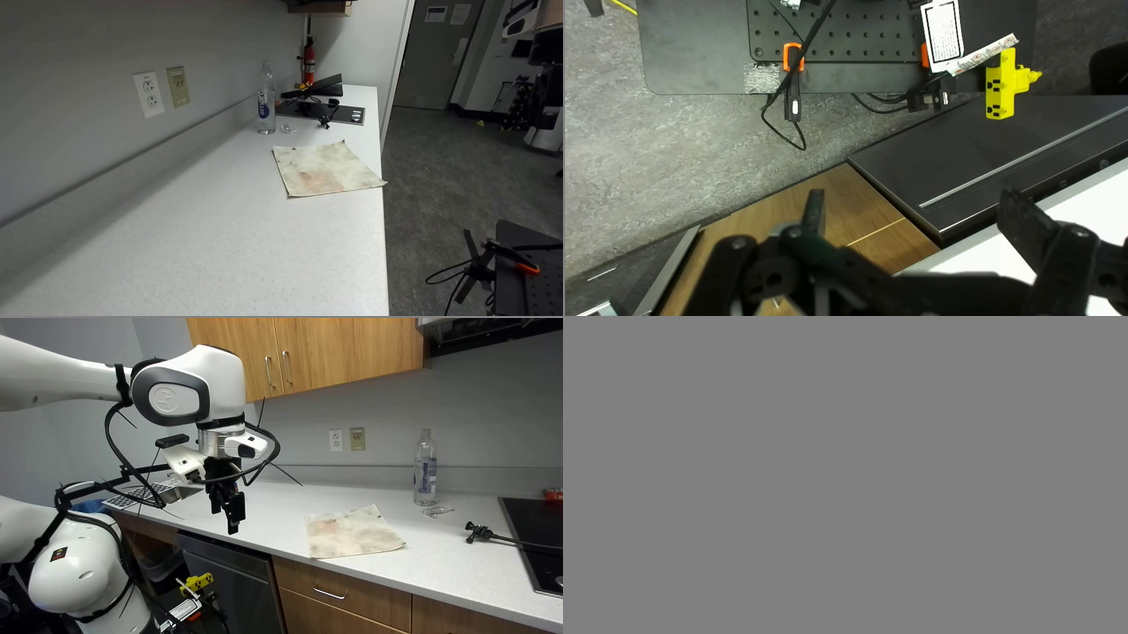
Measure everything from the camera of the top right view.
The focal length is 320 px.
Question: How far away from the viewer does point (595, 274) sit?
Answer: 104.3cm, roughly.

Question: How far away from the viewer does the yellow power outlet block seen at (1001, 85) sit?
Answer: 49.5cm, roughly.

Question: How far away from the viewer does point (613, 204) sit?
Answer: 117.8cm, roughly.

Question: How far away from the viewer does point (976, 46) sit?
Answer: 51.1cm, roughly.

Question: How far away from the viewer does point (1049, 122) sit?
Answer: 75.4cm, roughly.

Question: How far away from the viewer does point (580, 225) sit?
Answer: 117.2cm, roughly.

